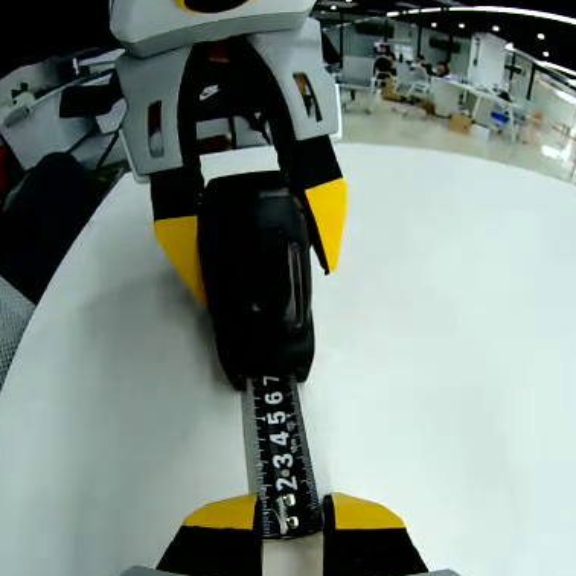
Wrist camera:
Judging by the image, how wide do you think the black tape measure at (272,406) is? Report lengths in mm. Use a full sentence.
The true width of the black tape measure at (272,406) is 23 mm.

